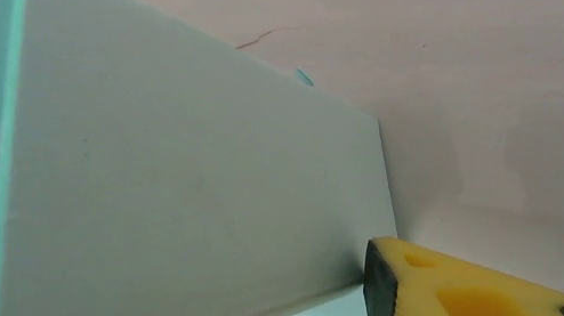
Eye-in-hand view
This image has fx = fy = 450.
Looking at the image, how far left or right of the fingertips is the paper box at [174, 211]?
left 1.6 centimeters
